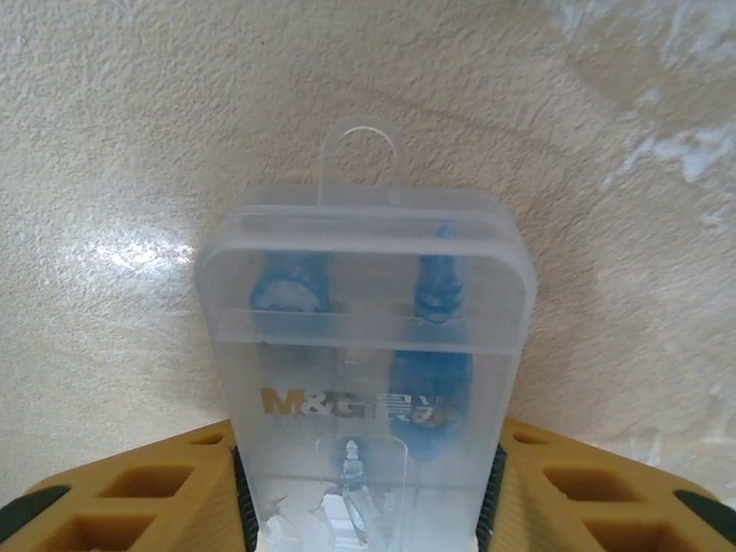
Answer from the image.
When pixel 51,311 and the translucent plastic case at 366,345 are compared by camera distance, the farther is pixel 51,311.
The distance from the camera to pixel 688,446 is 8.9 cm.
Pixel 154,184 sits 6.5 cm from the camera.
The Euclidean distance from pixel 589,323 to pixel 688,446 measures 4.1 cm.
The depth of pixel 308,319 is 5.8 cm.
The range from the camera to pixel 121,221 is 6.9 cm.
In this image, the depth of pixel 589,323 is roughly 7.3 cm.
